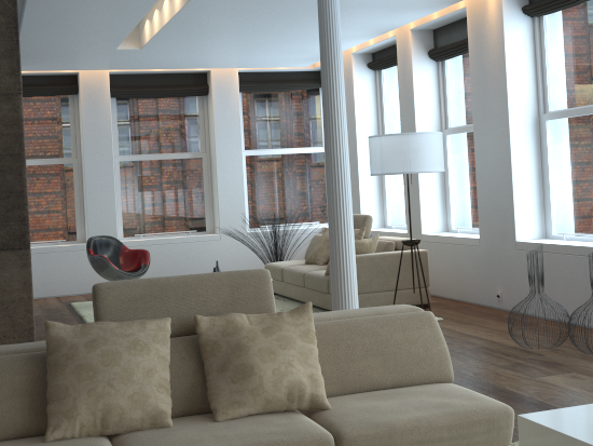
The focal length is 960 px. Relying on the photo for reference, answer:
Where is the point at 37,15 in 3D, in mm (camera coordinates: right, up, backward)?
(-2381, 1903, -8758)

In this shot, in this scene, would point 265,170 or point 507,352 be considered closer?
point 507,352

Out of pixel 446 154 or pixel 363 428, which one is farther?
pixel 446 154

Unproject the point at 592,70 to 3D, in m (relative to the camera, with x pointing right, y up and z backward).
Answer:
(2.56, 1.31, -8.16)

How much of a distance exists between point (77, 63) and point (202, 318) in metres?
8.60

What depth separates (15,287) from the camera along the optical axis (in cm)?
623

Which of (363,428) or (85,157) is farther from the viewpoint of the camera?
(85,157)

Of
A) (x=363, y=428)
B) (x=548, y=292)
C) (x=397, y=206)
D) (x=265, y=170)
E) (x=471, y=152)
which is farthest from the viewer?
(x=265, y=170)

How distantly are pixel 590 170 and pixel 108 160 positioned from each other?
7.05 m

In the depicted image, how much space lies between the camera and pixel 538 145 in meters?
8.94

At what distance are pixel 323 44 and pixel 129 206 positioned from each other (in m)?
7.47

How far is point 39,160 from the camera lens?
1312cm

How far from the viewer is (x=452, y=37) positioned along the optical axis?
34.1 feet

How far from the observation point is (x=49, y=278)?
12.9 m

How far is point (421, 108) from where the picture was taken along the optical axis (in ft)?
35.4

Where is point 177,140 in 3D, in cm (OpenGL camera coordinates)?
(-171, 118, -1373)

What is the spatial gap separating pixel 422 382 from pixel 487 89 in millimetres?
5404

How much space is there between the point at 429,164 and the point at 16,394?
5.47 meters

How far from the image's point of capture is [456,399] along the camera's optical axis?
4.01 metres

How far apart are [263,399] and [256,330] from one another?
1.01 ft

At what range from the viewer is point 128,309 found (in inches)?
162

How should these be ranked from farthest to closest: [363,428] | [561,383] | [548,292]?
[548,292] > [561,383] > [363,428]

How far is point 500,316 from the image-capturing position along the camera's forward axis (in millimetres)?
8784
